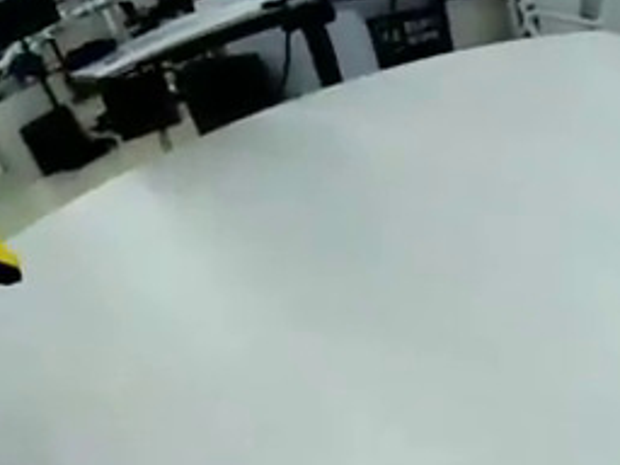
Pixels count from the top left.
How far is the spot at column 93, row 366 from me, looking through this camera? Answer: 22.3 centimetres
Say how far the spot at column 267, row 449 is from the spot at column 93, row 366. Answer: 10.8 centimetres
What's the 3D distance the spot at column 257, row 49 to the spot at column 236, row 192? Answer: 189.7 centimetres
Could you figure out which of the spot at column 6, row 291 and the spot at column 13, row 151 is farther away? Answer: the spot at column 13, row 151
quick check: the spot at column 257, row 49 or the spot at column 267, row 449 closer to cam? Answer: the spot at column 267, row 449
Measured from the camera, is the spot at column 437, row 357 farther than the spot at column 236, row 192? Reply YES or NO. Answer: NO
